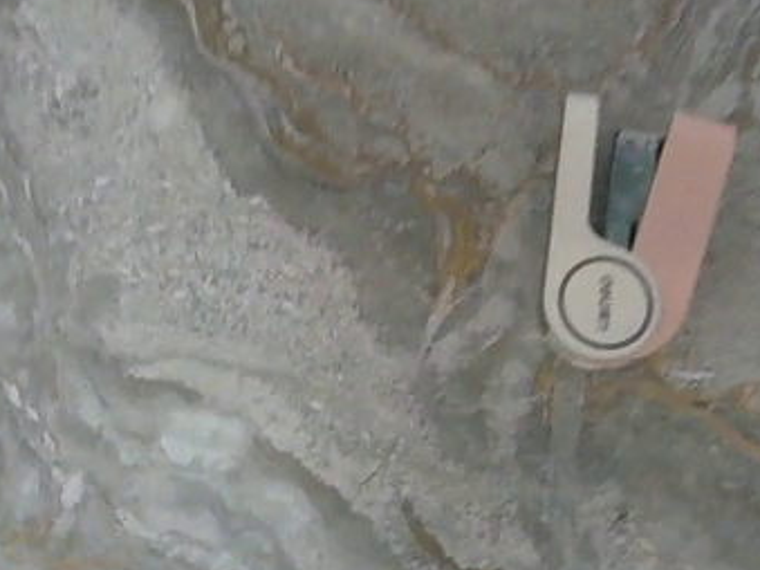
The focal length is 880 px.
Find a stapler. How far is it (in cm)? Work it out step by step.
Pixel: (622, 274)
Edges: (604, 366), (648, 134)
Size in the image = √((648 − 604)² + (366 − 134)²) = 236 px
Real size ≈ 5.7 cm
Distance = focal length × real size ÷ size in the image = 880 × 5.7 ÷ 236 = 21.3 cm
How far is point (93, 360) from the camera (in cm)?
23.8
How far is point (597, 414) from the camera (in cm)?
21.5
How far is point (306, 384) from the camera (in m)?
0.23
